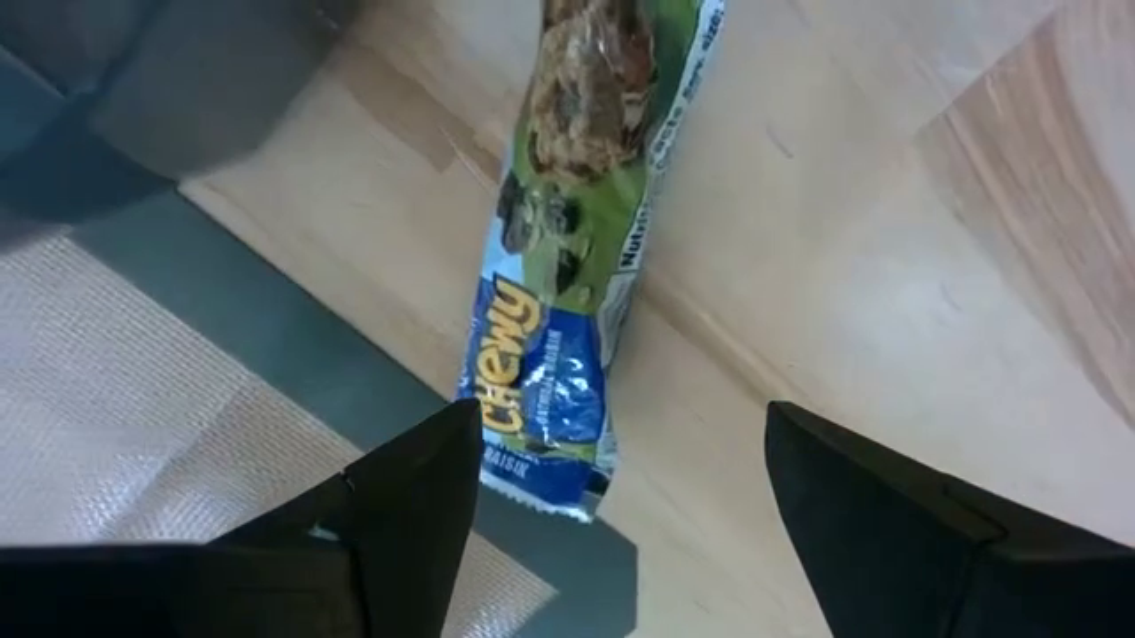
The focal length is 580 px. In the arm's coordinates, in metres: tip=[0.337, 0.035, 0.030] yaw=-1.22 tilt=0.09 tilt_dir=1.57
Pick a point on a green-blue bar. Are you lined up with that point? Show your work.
Green-blue bar: at (571, 266)
Going straight down, the gripper lands at: (626, 375)
Gap right in the image ≈ -0.010 m
Gap up in the image ≈ 0.030 m
Image right, in the arm's axes = (cos(yaw), sin(yaw)) = (cos(-1.22), sin(-1.22)) = (0.344, -0.939)
Image up, in the arm's axes = (-sin(yaw), cos(yaw)) = (0.939, 0.344)
Move = gap right · image right + gap up · image up = -0.010 · (0.344, -0.939) + 0.030 · (0.939, 0.344) = (0.025, 0.020) m
New position = tip + move = (0.337, 0.035) + (0.025, 0.020) = (0.362, 0.055) m
Length of the move = √(0.025² + 0.020²) = 0.032 m
Lined up (within 0.02 m)? 0.032 ≥ 0.02, so no
